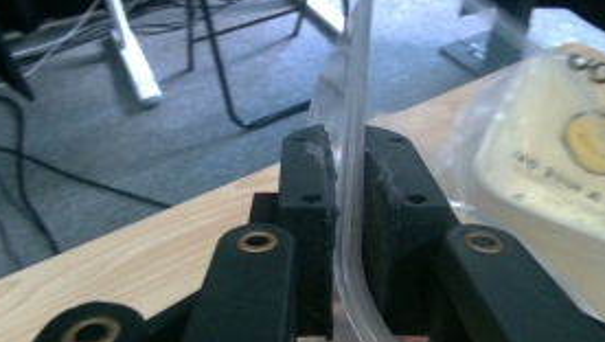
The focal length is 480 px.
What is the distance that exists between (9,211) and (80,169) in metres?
0.20

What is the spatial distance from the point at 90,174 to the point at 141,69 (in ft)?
1.40

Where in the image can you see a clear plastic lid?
[356, 86]

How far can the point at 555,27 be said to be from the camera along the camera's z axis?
65.35 inches

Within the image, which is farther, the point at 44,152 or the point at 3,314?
the point at 44,152

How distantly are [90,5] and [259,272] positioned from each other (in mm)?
2043

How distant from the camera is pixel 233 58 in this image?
162.6 cm

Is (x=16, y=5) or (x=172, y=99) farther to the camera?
(x=16, y=5)

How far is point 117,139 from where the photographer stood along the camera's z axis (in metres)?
1.37

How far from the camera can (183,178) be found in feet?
4.13

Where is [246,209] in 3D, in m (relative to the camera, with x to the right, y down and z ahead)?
(-0.050, 0.034, 0.430)

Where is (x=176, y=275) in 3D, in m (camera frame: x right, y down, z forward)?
(-0.102, 0.084, 0.384)

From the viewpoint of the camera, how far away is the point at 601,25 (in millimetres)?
1384

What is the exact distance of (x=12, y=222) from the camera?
1.18 meters

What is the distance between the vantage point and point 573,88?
324mm

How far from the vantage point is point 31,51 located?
167.4 centimetres

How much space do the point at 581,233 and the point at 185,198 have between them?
1.08 meters

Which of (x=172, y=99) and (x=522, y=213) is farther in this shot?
(x=172, y=99)
